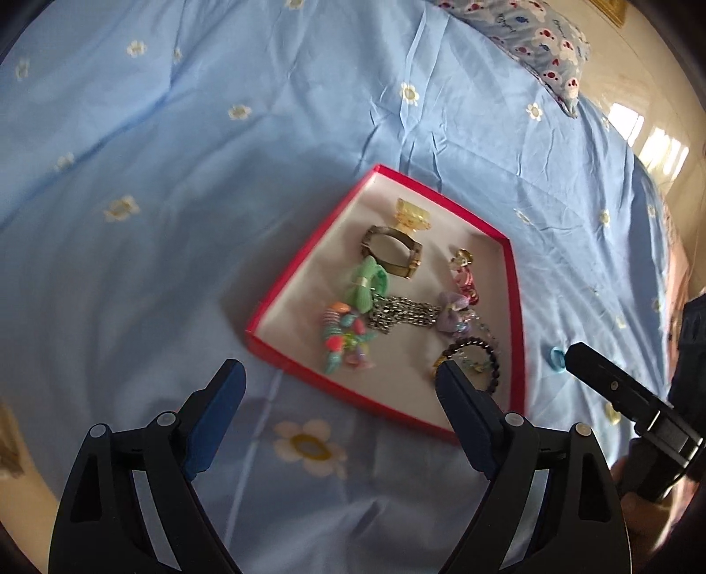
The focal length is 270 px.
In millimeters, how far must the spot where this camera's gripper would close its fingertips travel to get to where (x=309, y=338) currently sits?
59

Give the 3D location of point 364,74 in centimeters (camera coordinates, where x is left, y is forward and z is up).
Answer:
(-4.4, 39.4, 40.8)

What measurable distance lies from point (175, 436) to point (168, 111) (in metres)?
0.620

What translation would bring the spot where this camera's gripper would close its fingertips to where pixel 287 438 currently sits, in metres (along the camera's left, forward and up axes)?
(0.030, 0.007, -0.050)

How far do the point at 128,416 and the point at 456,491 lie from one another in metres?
0.221

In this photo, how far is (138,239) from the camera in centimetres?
21.6

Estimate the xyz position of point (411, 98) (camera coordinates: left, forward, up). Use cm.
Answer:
(-13.4, 41.1, 36.5)

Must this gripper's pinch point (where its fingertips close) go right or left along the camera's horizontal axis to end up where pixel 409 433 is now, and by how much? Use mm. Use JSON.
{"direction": "right", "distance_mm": 47}

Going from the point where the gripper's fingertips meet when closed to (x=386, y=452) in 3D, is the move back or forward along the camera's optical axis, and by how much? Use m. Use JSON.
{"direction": "forward", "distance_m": 0.021}

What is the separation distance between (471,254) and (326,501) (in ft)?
1.003

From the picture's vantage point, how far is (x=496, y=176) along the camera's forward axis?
0.458 meters

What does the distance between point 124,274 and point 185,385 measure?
0.437ft

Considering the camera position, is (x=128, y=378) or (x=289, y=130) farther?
(x=289, y=130)

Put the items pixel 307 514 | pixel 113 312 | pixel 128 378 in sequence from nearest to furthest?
pixel 307 514 < pixel 128 378 < pixel 113 312

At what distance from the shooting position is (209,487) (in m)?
0.100

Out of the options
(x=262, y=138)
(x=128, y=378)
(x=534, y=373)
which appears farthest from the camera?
(x=262, y=138)

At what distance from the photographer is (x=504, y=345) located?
0.750 ft

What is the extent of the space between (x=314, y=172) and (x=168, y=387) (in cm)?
31.5

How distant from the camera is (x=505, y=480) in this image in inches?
1.72

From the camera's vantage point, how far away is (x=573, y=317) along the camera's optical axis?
0.972ft

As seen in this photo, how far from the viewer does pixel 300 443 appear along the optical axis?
5.46 inches

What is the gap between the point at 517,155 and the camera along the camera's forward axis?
0.449m

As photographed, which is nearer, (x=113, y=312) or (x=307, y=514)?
(x=307, y=514)

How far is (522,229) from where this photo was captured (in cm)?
39.1

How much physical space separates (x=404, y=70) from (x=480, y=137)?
207 millimetres

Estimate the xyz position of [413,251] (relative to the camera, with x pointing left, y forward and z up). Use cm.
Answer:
(-7.0, 25.5, 3.8)

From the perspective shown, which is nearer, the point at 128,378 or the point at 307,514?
the point at 307,514
